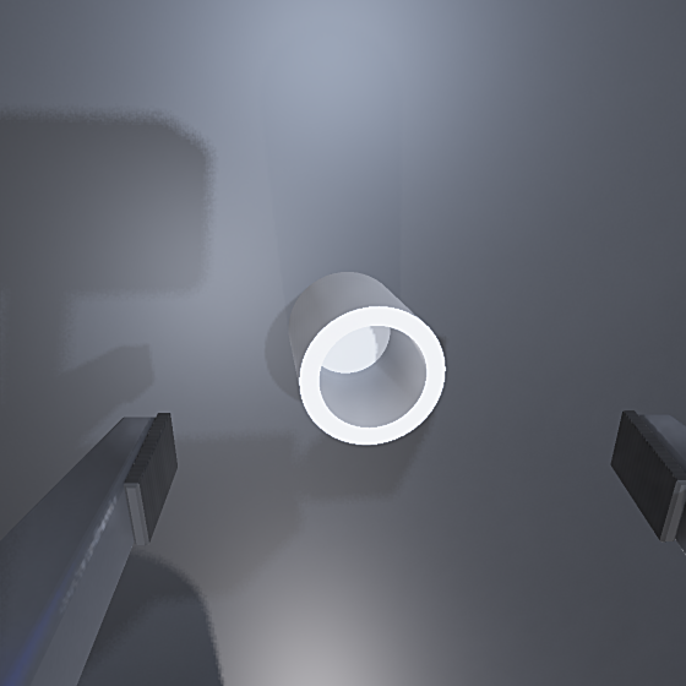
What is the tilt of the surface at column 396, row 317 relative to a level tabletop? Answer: About 1°
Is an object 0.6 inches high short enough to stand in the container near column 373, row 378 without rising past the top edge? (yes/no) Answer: Yes
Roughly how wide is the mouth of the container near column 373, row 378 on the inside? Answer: About 1.0 inches
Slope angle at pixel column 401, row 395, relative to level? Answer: About 89°
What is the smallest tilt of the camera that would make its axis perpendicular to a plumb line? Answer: About 68°
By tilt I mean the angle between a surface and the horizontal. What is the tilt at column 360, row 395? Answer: About 89°
